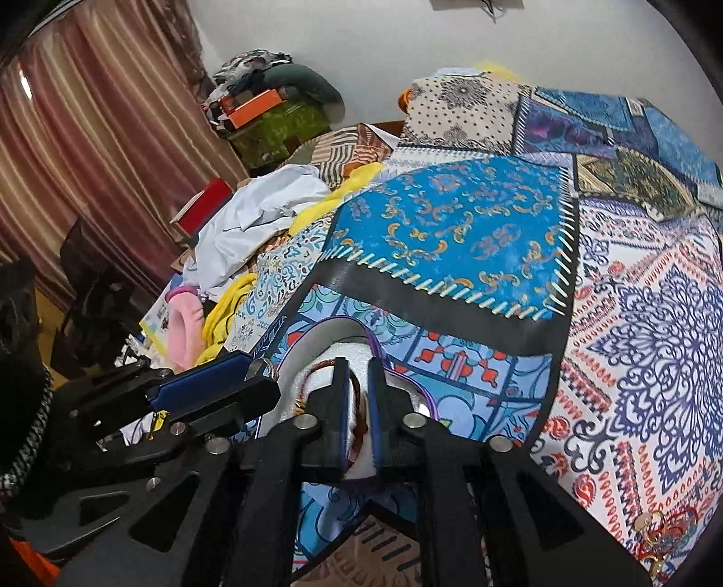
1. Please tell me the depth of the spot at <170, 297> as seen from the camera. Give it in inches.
Roughly 23.9 inches.
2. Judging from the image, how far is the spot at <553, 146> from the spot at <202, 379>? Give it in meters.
The distance is about 0.596 meters.
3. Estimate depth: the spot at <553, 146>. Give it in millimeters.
About 355 millimeters.
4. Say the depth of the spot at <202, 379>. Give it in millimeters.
About 119 millimeters from the camera.
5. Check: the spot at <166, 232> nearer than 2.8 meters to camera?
Yes
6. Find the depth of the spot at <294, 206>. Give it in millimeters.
The spot at <294, 206> sits about 683 millimeters away.
